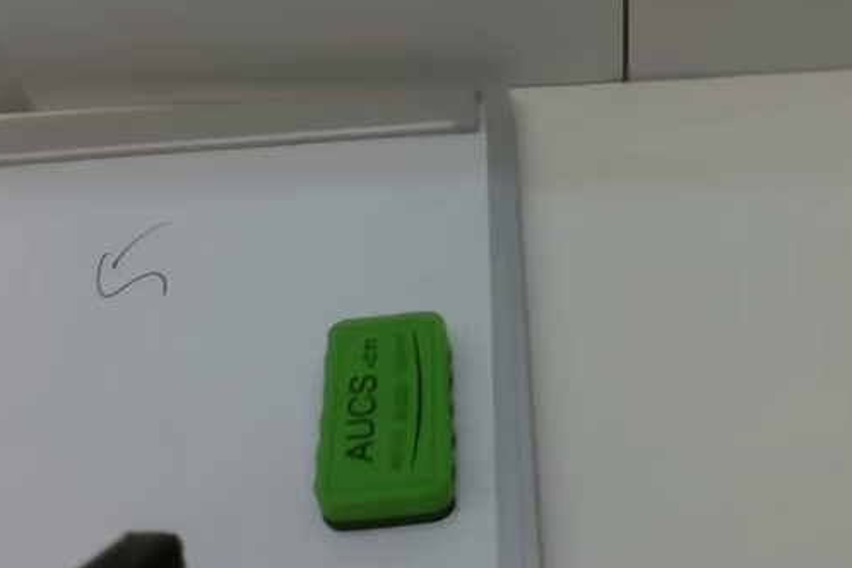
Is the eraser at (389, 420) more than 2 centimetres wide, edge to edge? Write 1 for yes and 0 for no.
1
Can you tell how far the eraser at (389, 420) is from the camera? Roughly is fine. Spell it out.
forty-five centimetres
